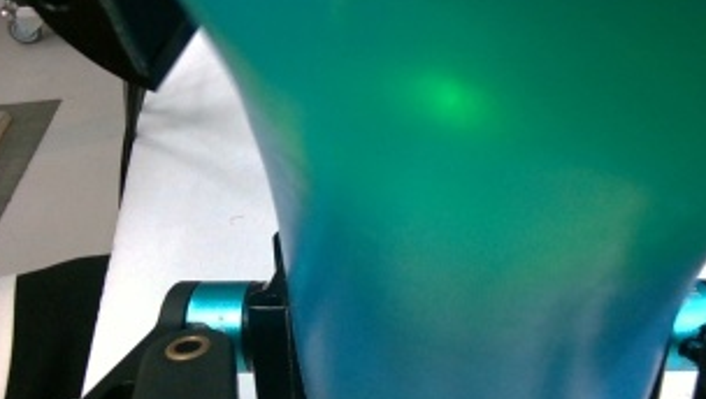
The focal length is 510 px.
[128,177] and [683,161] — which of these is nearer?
[683,161]

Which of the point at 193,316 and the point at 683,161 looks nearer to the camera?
the point at 683,161

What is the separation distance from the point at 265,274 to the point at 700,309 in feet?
0.610

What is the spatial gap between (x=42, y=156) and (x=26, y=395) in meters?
1.208

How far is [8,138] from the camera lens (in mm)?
1404

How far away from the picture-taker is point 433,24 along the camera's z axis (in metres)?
0.043

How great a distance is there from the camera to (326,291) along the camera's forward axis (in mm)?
63

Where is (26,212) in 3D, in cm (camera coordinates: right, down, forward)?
(-73.9, 3.1, 119.0)

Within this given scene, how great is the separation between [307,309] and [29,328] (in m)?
0.337

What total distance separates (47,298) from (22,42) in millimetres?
1772

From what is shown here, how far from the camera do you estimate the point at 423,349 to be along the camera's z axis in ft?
0.193

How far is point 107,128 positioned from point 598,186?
152.9cm

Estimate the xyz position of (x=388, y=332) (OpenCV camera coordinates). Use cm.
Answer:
(0.4, 1.6, 5.9)

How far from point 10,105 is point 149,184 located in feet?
4.996

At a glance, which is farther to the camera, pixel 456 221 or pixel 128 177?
pixel 128 177

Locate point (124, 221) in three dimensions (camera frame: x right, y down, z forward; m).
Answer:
(-0.118, 0.012, 0.268)

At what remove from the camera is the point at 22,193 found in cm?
123.8

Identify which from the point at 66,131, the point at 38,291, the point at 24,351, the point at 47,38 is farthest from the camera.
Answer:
the point at 47,38

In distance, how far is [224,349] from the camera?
7.1 cm

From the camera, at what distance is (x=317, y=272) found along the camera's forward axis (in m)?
0.063

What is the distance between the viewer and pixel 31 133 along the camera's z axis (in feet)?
4.620

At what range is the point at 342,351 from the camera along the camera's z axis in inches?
2.59

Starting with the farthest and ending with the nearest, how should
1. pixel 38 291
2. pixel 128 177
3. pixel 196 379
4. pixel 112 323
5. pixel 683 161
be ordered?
pixel 38 291 → pixel 128 177 → pixel 112 323 → pixel 196 379 → pixel 683 161
